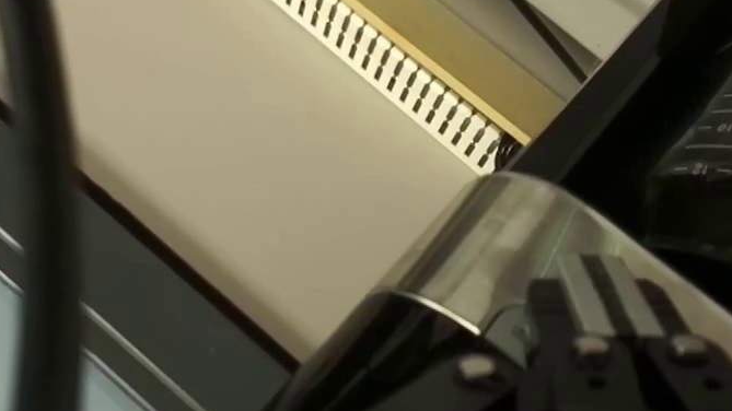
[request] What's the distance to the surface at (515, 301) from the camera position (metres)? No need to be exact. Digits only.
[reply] 0.18
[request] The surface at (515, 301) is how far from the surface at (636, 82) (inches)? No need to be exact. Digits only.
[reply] 6
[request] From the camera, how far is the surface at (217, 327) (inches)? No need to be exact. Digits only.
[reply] 21
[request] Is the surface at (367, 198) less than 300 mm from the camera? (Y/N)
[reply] N
